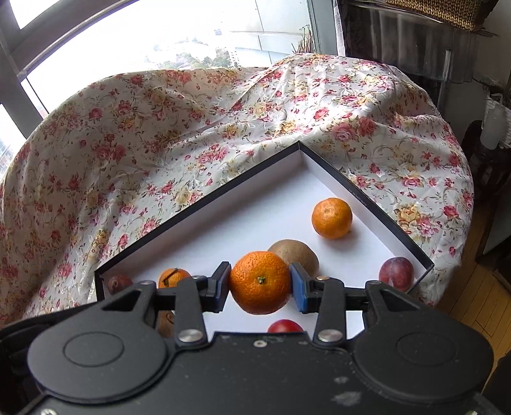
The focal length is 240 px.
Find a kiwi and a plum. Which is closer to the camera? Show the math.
Kiwi: at (290, 250), depth ≈ 20.6 cm
Plum: at (396, 271), depth ≈ 18.1 cm
Comparison: 18.1 < 20.6
Closer to the camera: plum
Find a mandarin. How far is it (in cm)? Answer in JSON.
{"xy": [259, 280], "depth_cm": 11.4}
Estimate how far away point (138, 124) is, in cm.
37.8
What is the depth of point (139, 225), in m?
0.338
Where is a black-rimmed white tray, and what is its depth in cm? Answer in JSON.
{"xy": [265, 206], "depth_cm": 29.4}
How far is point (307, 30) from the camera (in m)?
0.849
